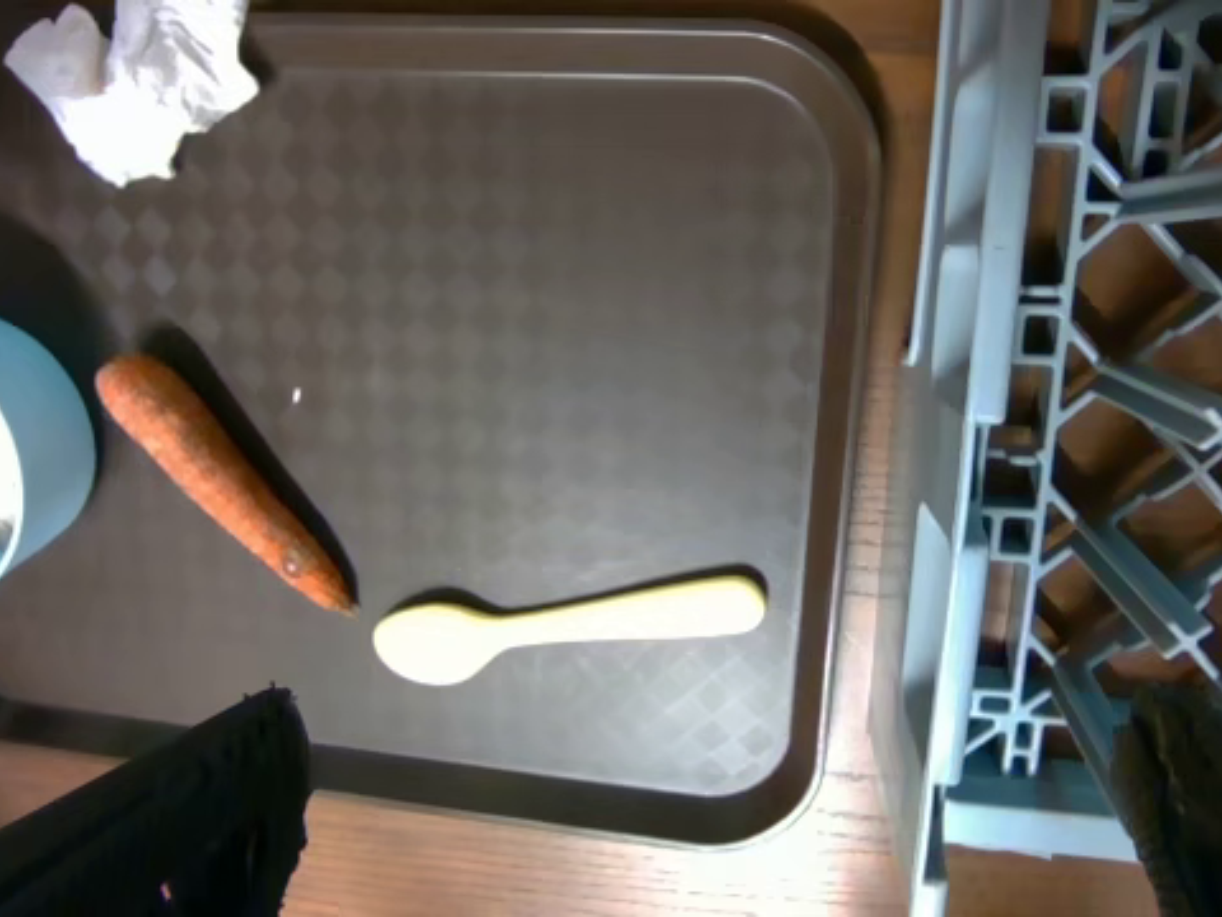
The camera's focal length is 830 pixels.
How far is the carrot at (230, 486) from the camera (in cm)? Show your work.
Physical size ~ 12.7 cm
Edges: (112, 362), (353, 614)
Size in the image = sqrt((353 - 112)**2 + (614 - 362)**2) = 349 px
Depth = focal length * physical size / size in the image = 830 * 12.7 / 349 = 30.2 cm
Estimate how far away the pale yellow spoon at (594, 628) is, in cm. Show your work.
Physical size ~ 15.8 cm
Edges: (378, 650), (765, 612)
Size in the image = sqrt((765 - 378)**2 + (650 - 612)**2) = 389 px
Depth = focal length * physical size / size in the image = 830 * 15.8 / 389 = 33.7 cm
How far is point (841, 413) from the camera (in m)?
0.288
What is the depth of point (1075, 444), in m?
0.281
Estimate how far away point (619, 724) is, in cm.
33.2
